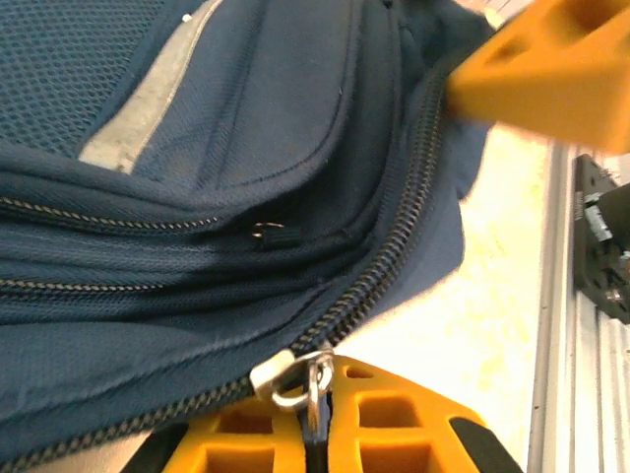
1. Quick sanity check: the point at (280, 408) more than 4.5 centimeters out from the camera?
Yes.
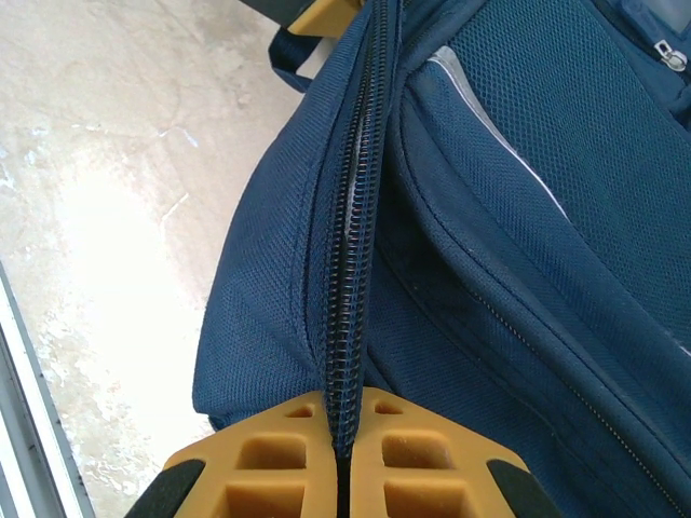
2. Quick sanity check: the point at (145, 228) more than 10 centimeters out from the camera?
Yes.
